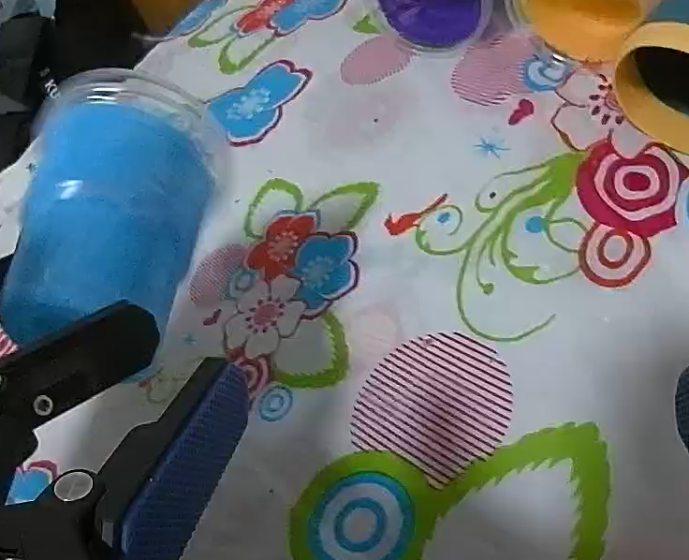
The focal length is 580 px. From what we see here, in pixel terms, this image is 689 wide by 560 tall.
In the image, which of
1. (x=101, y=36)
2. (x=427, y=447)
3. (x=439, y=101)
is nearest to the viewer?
(x=427, y=447)

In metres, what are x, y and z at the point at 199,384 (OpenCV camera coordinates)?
(-0.029, 0.021, 0.109)

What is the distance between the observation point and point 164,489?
0.09m

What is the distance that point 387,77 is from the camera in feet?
1.08

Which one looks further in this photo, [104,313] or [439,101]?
[439,101]

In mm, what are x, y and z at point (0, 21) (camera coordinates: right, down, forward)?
(-901, -590, 1153)

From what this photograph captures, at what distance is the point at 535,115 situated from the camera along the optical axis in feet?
0.85

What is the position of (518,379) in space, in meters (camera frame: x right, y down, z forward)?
(0.059, 0.036, 0.193)

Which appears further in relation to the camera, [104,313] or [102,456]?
[102,456]

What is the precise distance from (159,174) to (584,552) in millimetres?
175

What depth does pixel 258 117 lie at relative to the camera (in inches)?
14.23

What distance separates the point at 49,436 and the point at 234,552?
0.14 m

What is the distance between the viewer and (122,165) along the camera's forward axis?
6.65 inches

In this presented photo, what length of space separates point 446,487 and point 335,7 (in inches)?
14.55

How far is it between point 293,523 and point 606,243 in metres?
0.16

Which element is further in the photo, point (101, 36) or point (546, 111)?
point (101, 36)

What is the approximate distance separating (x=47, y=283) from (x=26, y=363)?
4.4 centimetres

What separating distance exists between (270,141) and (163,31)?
90.3 centimetres

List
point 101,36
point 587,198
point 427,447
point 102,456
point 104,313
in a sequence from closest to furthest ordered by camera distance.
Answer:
point 104,313
point 427,447
point 587,198
point 102,456
point 101,36

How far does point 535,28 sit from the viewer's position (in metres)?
0.27

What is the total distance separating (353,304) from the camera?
0.24 meters

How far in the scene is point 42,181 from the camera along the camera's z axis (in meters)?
0.17

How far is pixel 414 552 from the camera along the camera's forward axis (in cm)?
17.5
